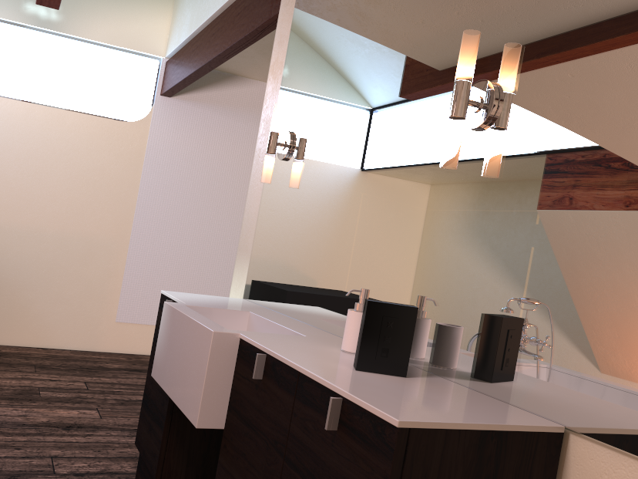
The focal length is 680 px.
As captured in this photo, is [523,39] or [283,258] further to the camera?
[283,258]

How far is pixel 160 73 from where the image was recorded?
574cm

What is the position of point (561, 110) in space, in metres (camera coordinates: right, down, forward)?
(0.50, -0.27, 1.43)

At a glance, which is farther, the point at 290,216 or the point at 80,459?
the point at 80,459

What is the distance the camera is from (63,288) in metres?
5.48

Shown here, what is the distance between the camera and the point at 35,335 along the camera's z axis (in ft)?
17.8

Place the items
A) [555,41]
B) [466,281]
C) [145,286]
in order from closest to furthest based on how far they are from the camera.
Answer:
[555,41] → [466,281] → [145,286]

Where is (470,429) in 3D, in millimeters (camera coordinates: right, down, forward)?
(264, 331, 1197)

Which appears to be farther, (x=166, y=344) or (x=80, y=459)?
(x=80, y=459)

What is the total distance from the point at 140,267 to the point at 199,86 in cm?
164

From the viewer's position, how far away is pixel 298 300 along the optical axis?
244 cm

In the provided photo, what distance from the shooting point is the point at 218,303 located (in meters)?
2.60

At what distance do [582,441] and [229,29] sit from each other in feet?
11.1

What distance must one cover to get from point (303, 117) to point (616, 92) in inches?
60.4

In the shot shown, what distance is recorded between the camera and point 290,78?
9.56 feet

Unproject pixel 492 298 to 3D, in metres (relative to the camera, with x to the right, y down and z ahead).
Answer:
(0.38, 0.13, 1.52)

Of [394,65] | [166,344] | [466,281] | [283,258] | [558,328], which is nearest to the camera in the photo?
[558,328]

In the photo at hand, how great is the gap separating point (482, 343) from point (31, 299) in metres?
4.69

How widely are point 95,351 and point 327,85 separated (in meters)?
3.92

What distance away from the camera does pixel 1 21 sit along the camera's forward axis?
5236 millimetres

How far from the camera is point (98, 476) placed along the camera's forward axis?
2.94 m

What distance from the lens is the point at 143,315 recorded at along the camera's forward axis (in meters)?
5.77

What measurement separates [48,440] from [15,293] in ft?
7.80
